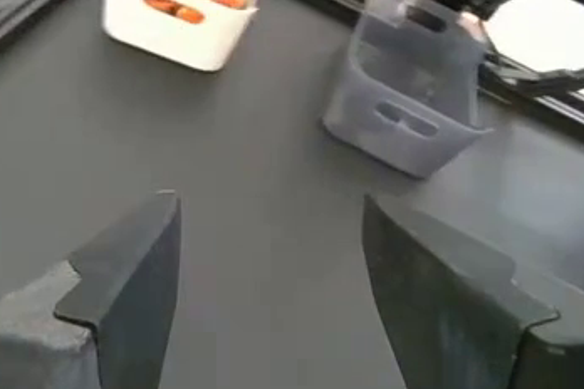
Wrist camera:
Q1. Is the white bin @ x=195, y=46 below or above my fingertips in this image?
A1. Above.

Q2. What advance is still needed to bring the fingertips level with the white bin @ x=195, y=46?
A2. 39.8 cm.

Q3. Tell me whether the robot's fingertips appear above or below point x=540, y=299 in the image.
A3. Above.

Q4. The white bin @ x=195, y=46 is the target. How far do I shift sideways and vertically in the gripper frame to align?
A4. 3.5 cm to the left, 4.3 cm down.

